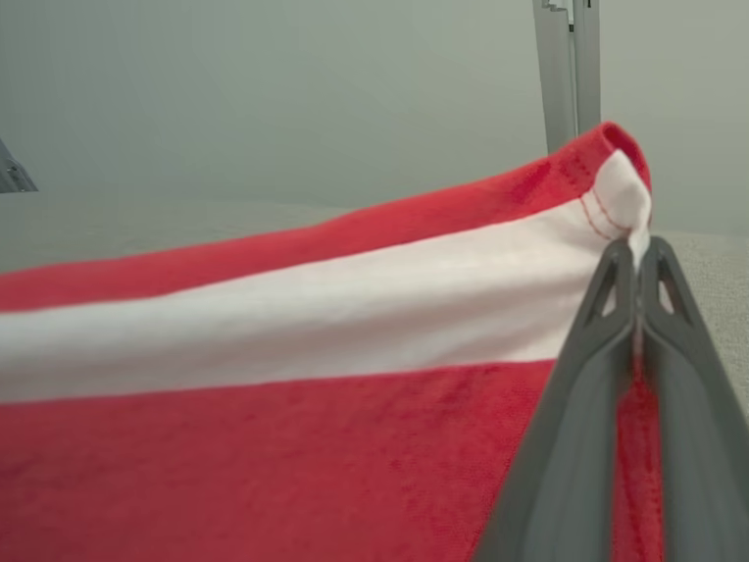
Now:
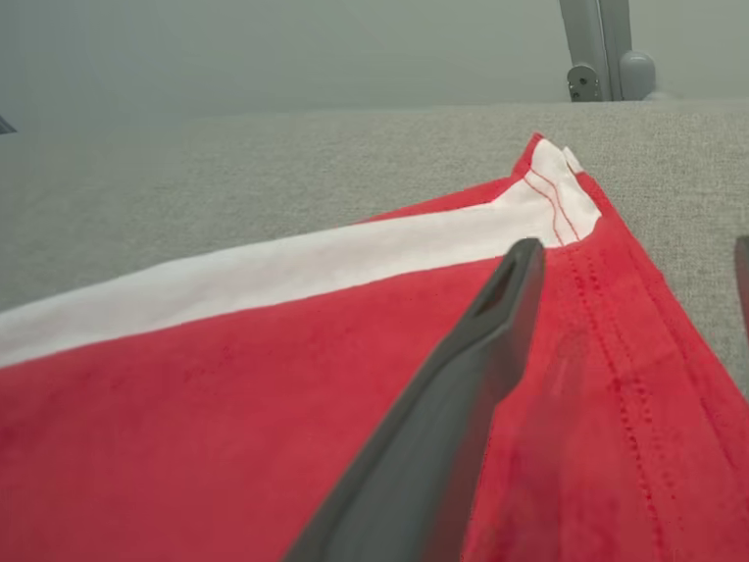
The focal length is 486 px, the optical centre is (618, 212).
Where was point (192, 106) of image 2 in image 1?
[211, 182]
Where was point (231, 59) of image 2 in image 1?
[260, 148]
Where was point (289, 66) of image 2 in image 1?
[310, 160]
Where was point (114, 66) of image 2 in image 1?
[150, 139]
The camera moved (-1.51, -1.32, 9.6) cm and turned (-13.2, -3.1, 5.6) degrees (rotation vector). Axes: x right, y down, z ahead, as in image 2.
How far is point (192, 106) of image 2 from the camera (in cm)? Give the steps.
In image 1: (211, 182)
Lens distortion: too large to triangulate
Depth by eye: about 65.2 cm
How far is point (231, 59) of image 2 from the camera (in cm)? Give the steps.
In image 1: (260, 148)
Lens distortion: too large to triangulate
Depth by eye: about 59.0 cm
